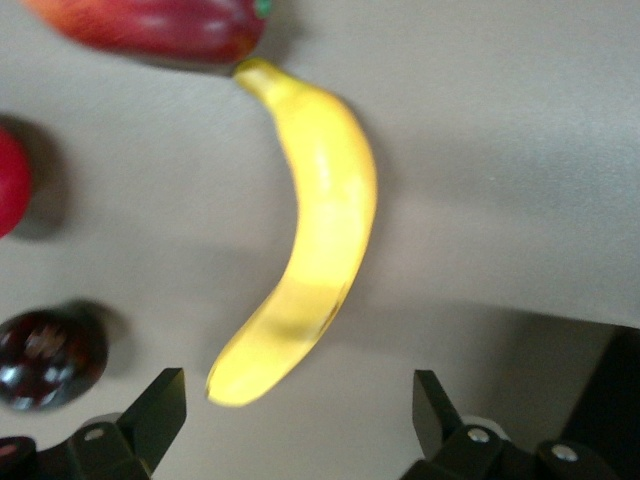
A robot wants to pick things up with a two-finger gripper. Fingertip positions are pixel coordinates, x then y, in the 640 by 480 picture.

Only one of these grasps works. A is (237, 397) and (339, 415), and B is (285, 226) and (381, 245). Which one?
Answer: B

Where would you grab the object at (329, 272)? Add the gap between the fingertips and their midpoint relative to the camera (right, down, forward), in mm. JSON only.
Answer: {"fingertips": [[271, 245], [382, 263]], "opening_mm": 61, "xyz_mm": [2, 5, 212]}

